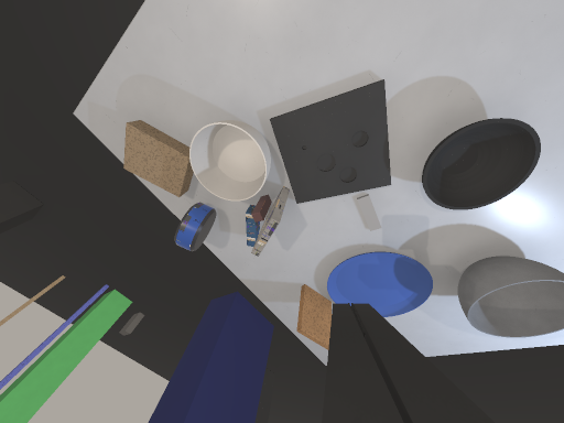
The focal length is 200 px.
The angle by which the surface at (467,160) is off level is 0 degrees.
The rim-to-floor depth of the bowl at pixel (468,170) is 4 cm.
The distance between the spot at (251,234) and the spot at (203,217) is 9 cm.
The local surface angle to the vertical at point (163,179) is 90 degrees.
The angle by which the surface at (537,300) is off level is 67 degrees.
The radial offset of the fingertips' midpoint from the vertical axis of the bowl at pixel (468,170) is 17 cm.
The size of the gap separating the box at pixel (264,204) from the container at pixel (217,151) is 2 cm.
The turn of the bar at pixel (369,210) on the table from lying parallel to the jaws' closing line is 62 degrees.
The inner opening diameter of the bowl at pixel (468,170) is 10 cm.
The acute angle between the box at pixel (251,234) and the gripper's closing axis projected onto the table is 85 degrees.
